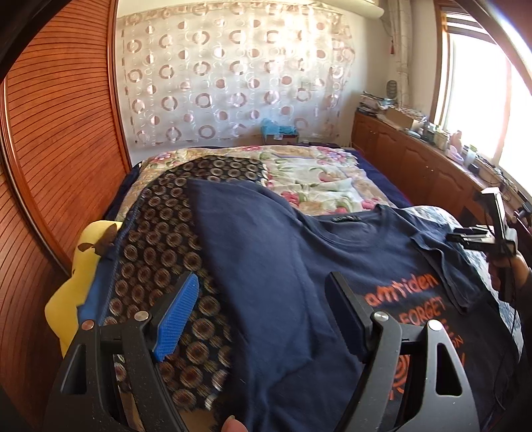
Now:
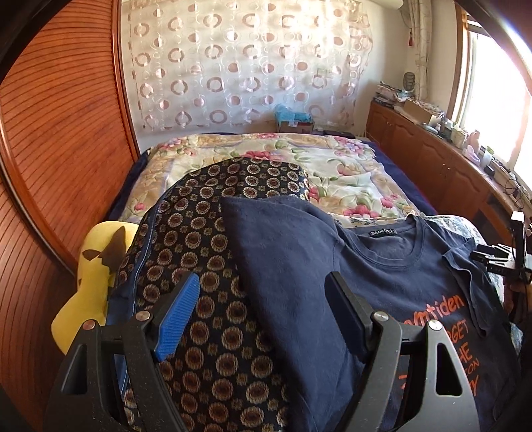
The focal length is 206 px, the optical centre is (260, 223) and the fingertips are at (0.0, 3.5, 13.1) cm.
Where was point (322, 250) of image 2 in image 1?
[277, 228]
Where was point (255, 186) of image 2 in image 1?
[219, 175]
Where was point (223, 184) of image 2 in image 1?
[194, 175]
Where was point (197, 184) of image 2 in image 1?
[174, 177]
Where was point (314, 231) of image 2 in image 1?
[268, 211]
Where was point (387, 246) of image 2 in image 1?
[350, 230]
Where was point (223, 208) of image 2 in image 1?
[189, 188]
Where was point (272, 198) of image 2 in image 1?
[230, 182]
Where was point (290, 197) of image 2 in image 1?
[245, 181]
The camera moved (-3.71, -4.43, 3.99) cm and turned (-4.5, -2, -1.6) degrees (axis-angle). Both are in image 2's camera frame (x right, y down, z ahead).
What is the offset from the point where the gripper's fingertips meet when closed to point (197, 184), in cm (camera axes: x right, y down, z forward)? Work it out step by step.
Same point in image 1: (174, 177)
Lens distortion: too large to triangulate
Depth by eye ≈ 22.1 cm
Right of the camera ≈ -7.1 cm
Down from the camera ≈ -4.4 cm
Offset = (right, down, depth) - fingertips = (-7.1, -4.4, 22.1) - (0.0, 3.5, 13.1) = (-7.1, -7.9, 9.0) cm
Would closing now pinch that exact spot? no
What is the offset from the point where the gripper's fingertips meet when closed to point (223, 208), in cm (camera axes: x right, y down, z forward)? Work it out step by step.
Same point in image 1: (189, 188)
Lens distortion: too large to triangulate
Depth by eye ≈ 16.7 cm
Right of the camera = (x - centre x) · depth / focal length = (223 - 260) · 16.7 / 206 = -3.0 cm
Down from the camera = (y - centre y) · depth / focal length = (208 - 223) · 16.7 / 206 = -1.2 cm
Offset = (right, down, depth) - fingertips = (-3.0, -1.2, 16.7) - (0.0, 3.5, 13.1) = (-3.0, -4.7, 3.6) cm
Would closing now pinch that exact spot? no
